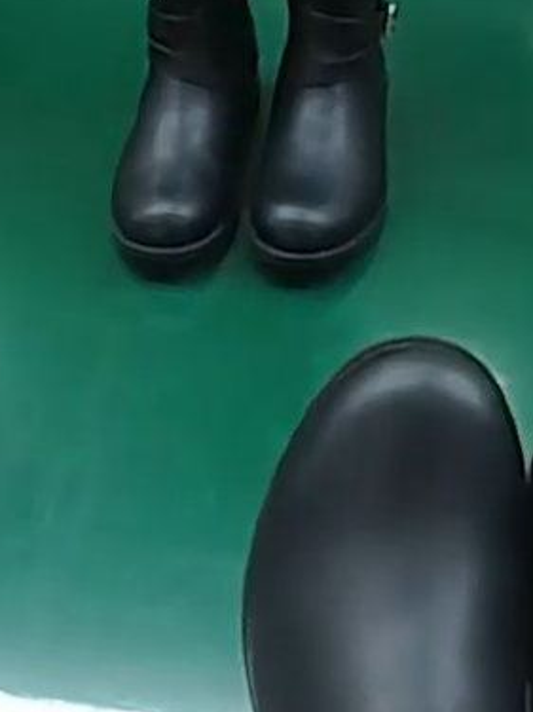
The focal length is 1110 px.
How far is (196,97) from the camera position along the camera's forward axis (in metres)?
0.74

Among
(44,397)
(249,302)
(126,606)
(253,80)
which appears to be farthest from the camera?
(253,80)

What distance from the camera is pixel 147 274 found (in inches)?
28.10

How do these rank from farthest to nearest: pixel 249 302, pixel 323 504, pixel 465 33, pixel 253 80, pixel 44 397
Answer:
pixel 465 33
pixel 253 80
pixel 249 302
pixel 44 397
pixel 323 504

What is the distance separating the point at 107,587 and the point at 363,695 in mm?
287

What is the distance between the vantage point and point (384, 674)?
0.31 m

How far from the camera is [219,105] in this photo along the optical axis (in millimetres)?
763

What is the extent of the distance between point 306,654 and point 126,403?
329mm

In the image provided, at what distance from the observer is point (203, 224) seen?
0.71 m

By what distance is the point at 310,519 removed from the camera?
34.5cm

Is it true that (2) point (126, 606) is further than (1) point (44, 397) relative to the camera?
No

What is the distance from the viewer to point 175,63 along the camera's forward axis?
729mm

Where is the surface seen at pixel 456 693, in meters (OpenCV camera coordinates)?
(0.051, 0.092, 0.307)

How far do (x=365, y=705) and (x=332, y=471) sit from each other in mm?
72

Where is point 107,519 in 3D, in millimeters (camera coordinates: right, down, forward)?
(-85, 87, 592)

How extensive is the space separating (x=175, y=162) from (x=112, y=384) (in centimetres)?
17.5

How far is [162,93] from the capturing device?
734 millimetres

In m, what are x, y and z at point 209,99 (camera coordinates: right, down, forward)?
(-0.039, -0.174, 0.751)

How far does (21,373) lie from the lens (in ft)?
2.13

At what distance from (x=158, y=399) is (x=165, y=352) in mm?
39

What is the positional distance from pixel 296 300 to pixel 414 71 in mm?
631

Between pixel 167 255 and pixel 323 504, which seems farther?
pixel 167 255

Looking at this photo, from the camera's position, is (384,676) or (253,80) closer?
(384,676)
